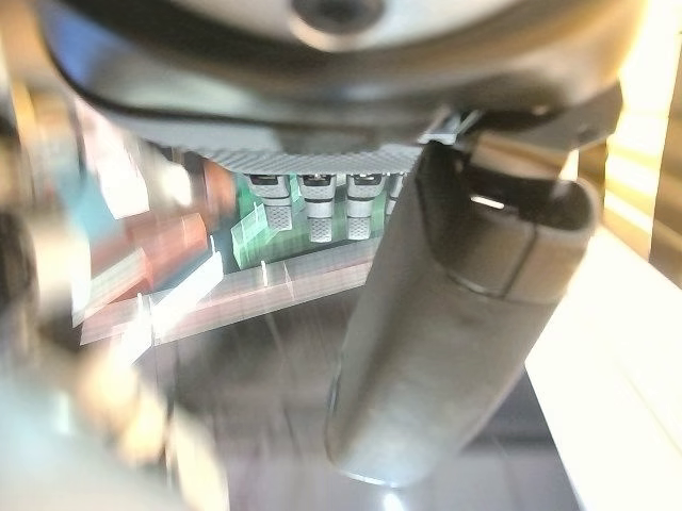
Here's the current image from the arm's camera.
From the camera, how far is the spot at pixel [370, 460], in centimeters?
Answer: Its depth is about 9.3 centimeters.
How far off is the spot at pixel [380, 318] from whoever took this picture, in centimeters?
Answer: 6.8 centimeters.
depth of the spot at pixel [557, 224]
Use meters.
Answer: That's 0.050 meters.
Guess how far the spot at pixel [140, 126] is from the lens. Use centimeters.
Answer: About 6.2 centimeters from the camera.
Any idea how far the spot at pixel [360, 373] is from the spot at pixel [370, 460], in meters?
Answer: It comes to 0.034 meters.
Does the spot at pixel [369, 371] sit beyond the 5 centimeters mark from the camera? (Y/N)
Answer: Y
